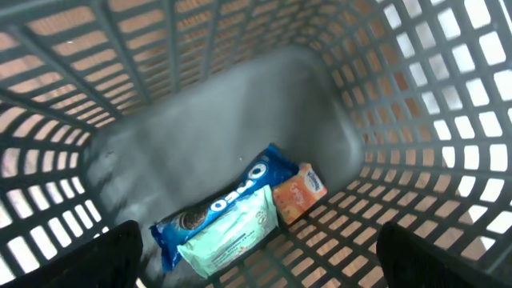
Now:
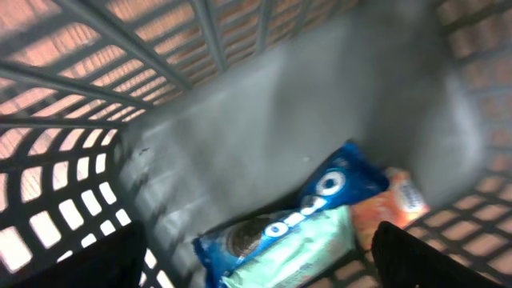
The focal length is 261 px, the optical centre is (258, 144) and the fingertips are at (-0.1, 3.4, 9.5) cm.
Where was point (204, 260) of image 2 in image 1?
[160, 241]
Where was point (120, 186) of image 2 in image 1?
[86, 183]
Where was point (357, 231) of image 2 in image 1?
[279, 209]
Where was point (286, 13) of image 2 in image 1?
[221, 53]
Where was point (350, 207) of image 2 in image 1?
[272, 187]
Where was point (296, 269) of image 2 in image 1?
[235, 235]
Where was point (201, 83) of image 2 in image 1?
[159, 100]
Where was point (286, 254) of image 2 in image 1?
[227, 226]
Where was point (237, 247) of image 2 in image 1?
[188, 223]
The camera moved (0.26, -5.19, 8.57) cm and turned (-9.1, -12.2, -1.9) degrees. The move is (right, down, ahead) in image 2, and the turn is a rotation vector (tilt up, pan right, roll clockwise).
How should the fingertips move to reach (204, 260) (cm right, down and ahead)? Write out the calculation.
In image 1: (160, 241)
Lens distortion: small
Without the rotation = (160, 241) rotated by (9.1, 12.2, 1.9) degrees = (220, 190)
Shift in y = 190 - 260 = -70 px
Pixels from centre = 190 - 144 = 46 px
Depth = (focal length * move down - pixels from centre * move ahead) / shift = (261 * (-5.19) - 46 * 8.57) / (-70) = (-1354.59 - 394.22) / (-70) = -1748.81 / (-70) = 25.0 cm
Right of the camera = (x - centre x) * depth / focal length = (204 - 258) * 25.0 / 261 = -5.2 cm
Down from the camera = (y - centre y) * depth / focal length = (260 - 144) * 25.0 / 261 = 11.1 cm
Offset = (right, down, depth) - fingertips = (-5.2, 11.1, 25.0) - (-0.1, 3.4, 9.5) = (-5.1, 7.7, 15.5) cm
Is that point where the fingertips would close? no
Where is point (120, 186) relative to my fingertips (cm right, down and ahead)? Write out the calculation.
In image 1: (86, 183)
Lens distortion: small
Without the rotation = (86, 183) rotated by (9.1, 12.2, 1.9) degrees = (158, 135)
Shift in y = 135 - 186 = -51 px
Pixels from centre = 135 - 144 = -9 px
Depth = (focal length * move down - pixels from centre * move ahead) / shift = (261 * (-5.19) - (-9) * 8.57) / (-51) = (-1354.59 - (-77.13)) / (-51) = -1277.46 / (-51) = 25.0 cm
Right of the camera ~ -13.4 cm
Down from the camera ~ 4.1 cm
Offset = (right, down, depth) - fingertips = (-13.4, 4.1, 25.0) - (-0.1, 3.4, 9.5) = (-13.3, 0.7, 15.5) cm
Is that point where the fingertips would close? no
